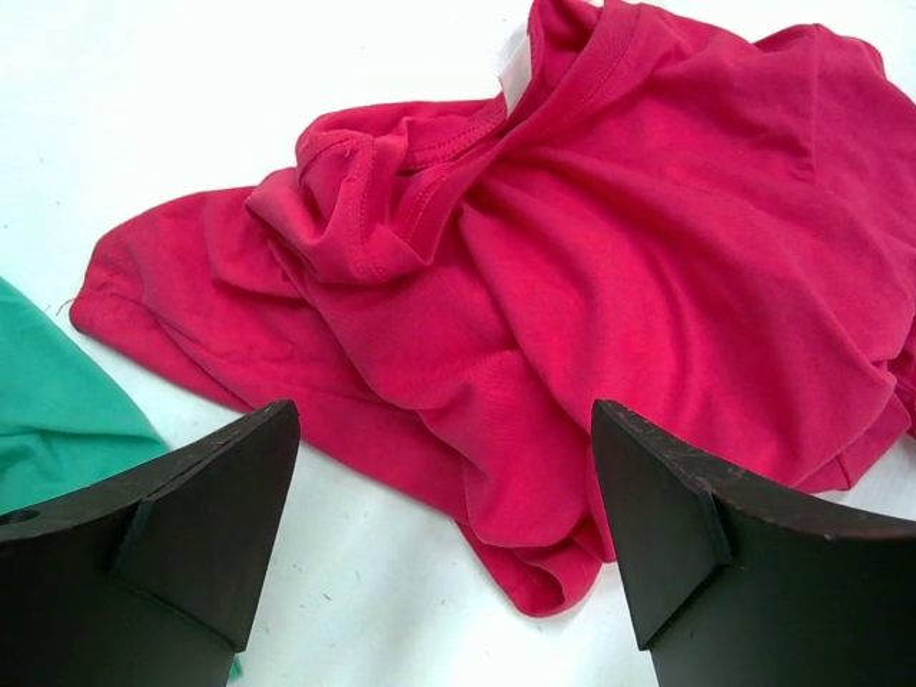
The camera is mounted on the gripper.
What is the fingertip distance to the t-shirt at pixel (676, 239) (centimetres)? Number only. 14.5
